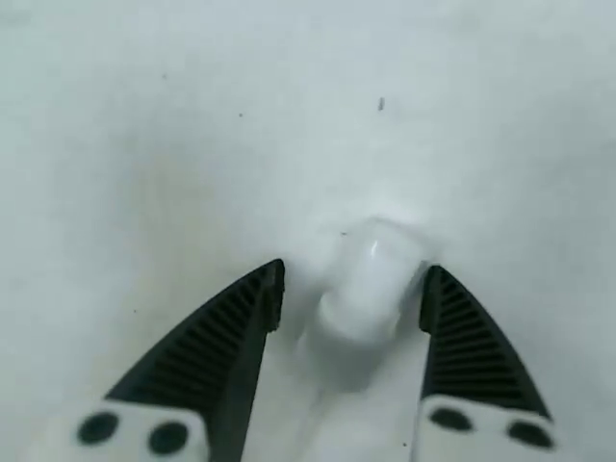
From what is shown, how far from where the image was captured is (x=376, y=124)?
4.23 inches

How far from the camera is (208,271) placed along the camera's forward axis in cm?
12.7

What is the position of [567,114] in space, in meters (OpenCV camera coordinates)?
(0.060, -0.028, 0.104)

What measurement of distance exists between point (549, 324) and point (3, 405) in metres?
0.19

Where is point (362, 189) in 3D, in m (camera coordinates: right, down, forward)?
(0.012, -0.011, 0.115)

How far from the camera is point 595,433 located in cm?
14.9

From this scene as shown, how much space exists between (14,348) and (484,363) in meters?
0.14

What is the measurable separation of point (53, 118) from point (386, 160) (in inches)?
3.31

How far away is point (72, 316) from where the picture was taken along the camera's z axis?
0.14 metres

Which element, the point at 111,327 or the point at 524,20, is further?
the point at 111,327

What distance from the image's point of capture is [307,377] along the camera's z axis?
14.5 centimetres

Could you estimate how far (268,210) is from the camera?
0.12 m

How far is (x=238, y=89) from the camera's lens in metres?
0.11

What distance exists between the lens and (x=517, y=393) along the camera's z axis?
0.08 m

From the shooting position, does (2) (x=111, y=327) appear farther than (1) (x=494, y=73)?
Yes

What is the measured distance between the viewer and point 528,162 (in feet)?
0.36

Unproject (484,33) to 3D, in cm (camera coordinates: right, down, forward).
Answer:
(3.7, -4.4, 9.7)

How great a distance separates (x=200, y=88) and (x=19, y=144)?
5.0 centimetres

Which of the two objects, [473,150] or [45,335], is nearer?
[473,150]

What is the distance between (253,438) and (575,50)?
0.15 meters
